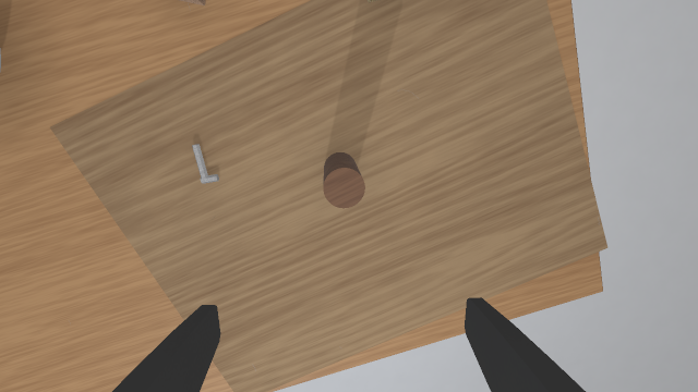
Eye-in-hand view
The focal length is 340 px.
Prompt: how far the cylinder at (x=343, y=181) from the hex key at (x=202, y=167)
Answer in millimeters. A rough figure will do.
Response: 134 millimeters

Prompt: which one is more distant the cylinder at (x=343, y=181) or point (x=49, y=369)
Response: Point (x=49, y=369)

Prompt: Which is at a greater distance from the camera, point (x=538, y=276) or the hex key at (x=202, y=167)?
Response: Point (x=538, y=276)

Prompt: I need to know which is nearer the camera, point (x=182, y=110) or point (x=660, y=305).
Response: Point (x=182, y=110)

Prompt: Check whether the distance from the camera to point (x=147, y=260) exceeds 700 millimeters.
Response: No

